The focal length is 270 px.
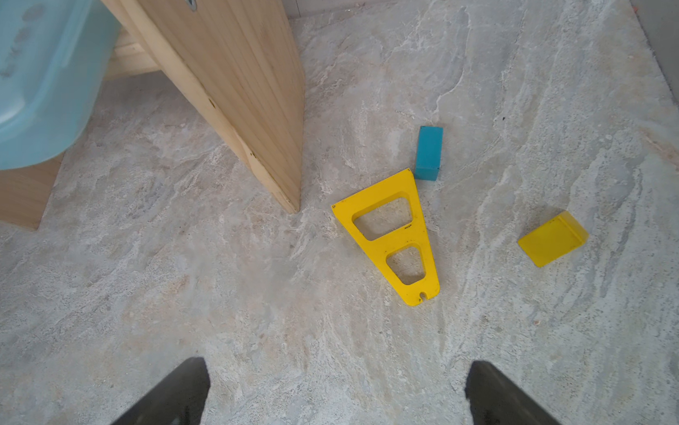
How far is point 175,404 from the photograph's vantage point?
2.87 inches

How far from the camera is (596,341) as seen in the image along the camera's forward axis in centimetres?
24.2

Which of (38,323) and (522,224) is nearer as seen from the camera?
(522,224)

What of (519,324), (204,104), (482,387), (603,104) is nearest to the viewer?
(482,387)

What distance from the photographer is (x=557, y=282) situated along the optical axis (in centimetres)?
26.1

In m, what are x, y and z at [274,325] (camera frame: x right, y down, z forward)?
(-0.068, 0.111, 0.289)

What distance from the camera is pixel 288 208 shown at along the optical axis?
0.31 m

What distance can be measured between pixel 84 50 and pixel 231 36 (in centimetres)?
9.1

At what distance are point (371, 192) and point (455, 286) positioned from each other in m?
0.12

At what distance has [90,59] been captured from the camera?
118mm

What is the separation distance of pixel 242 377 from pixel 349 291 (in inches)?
5.33

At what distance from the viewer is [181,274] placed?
1.069ft

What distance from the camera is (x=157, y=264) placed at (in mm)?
336

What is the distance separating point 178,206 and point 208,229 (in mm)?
59

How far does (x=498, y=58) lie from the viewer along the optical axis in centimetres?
34.9

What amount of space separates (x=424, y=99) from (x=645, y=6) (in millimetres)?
306

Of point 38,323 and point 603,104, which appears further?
point 38,323

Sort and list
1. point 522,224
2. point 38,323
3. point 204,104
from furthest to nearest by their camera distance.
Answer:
1. point 38,323
2. point 522,224
3. point 204,104

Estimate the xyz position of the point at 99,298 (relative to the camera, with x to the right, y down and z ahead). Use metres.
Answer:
(-0.296, 0.099, 0.334)

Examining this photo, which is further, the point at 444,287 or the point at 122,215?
the point at 122,215

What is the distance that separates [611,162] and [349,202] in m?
0.28

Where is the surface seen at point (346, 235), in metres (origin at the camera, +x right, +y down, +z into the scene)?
(0.008, 0.025, 0.308)

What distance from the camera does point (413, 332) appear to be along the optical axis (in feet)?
0.87
